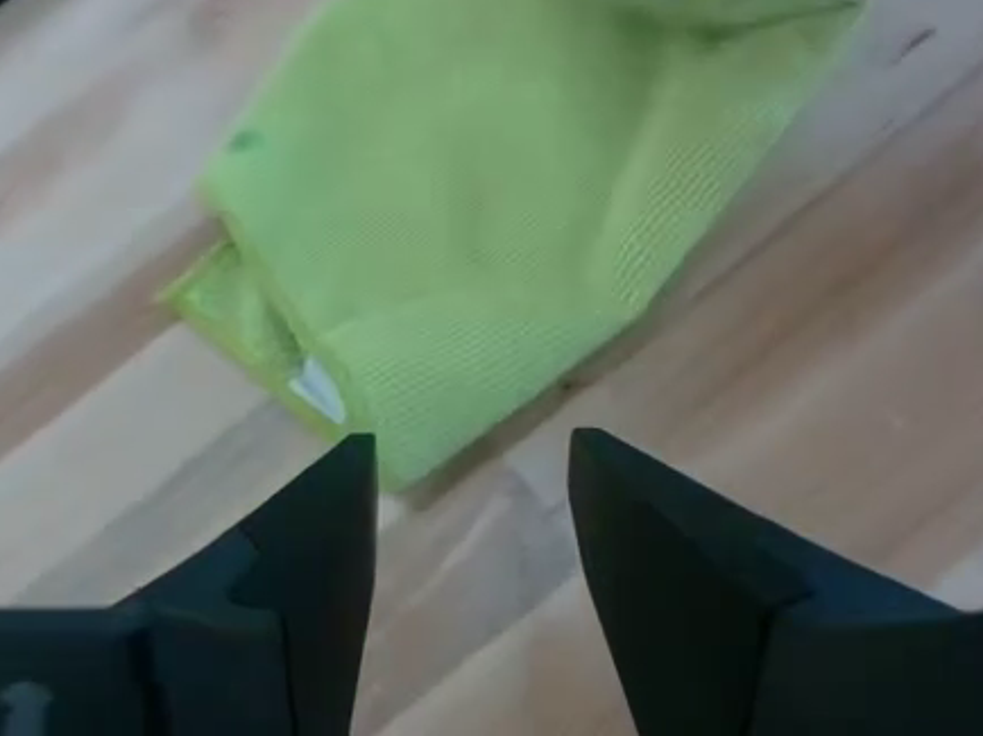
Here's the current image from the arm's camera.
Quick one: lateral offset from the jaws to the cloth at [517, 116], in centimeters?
Should be 2.3 cm right.
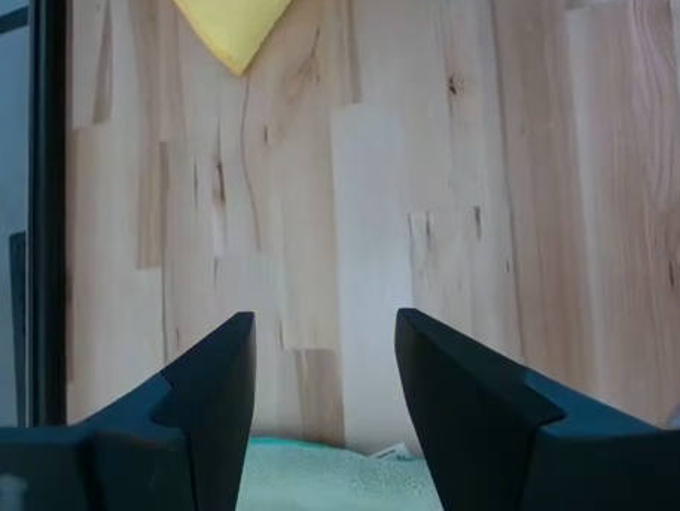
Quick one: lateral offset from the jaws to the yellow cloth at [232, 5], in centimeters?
Should be 4.0 cm left.
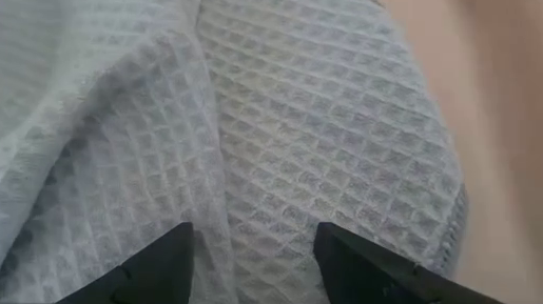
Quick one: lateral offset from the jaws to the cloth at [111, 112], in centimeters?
Should be 5.2 cm left.
